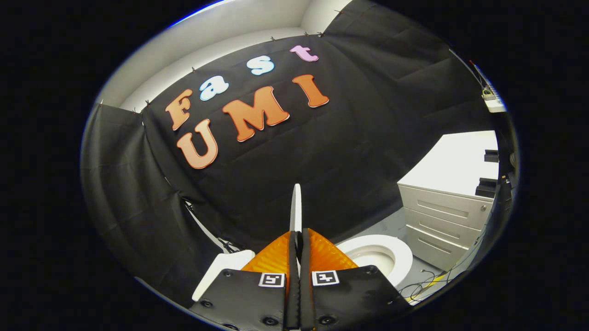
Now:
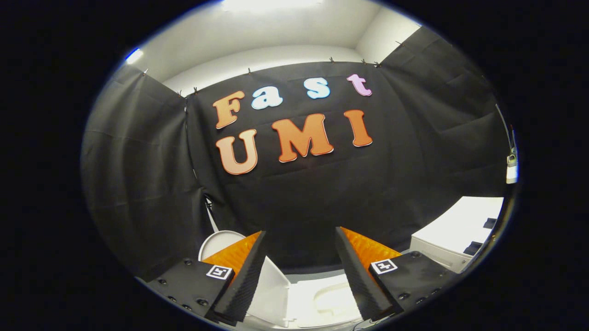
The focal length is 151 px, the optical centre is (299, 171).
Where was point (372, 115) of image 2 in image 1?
[322, 76]
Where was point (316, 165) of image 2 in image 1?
[276, 135]
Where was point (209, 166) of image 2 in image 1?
[178, 169]
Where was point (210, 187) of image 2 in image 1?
[185, 189]
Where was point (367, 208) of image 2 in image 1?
[344, 168]
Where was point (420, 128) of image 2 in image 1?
[378, 79]
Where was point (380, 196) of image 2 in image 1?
[354, 154]
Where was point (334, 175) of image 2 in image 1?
[297, 142]
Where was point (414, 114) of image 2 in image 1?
[367, 68]
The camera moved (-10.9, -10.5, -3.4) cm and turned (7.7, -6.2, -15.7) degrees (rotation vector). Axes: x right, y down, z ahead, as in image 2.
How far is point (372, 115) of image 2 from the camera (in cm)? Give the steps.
In image 1: (322, 76)
Lens distortion: too large to triangulate
Estimated depth ≈ 104.6 cm
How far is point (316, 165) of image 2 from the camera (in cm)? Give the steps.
In image 1: (276, 135)
Lens distortion: too large to triangulate
Estimated depth ≈ 104.9 cm
